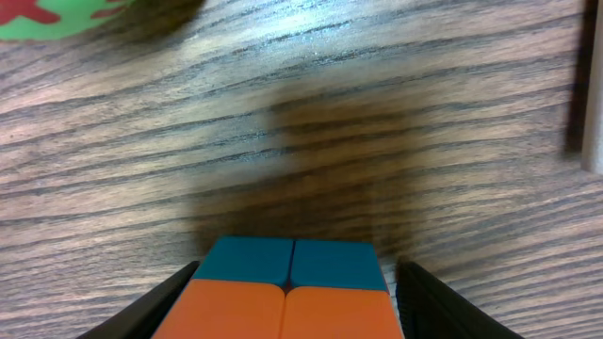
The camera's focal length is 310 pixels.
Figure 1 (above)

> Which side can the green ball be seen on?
Left.
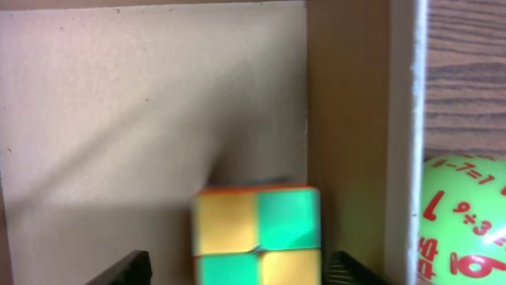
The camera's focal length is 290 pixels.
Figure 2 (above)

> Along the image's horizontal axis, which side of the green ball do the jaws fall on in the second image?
Left.
